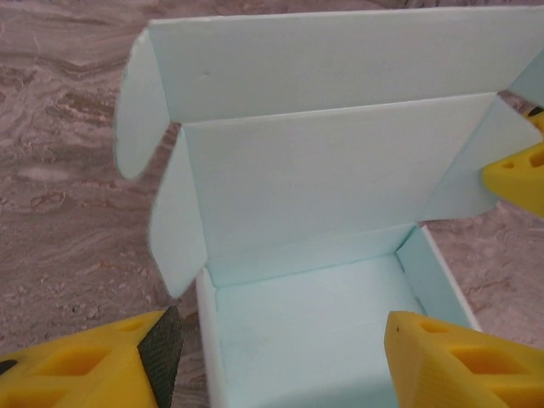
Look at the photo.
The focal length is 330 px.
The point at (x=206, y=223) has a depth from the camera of 164 millimetres.
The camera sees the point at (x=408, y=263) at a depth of 248 millimetres.
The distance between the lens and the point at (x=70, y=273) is 215 millimetres.
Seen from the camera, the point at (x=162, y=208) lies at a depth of 124 millimetres.
